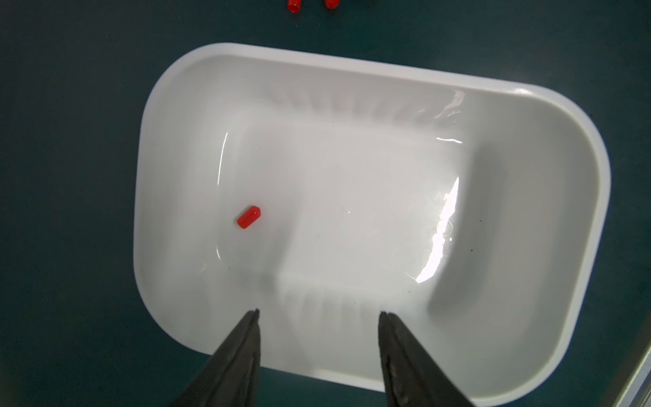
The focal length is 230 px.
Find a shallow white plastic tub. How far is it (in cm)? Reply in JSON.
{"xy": [428, 184], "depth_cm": 17.6}
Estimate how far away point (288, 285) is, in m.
0.191
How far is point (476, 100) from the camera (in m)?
0.118
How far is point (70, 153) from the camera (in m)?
0.192
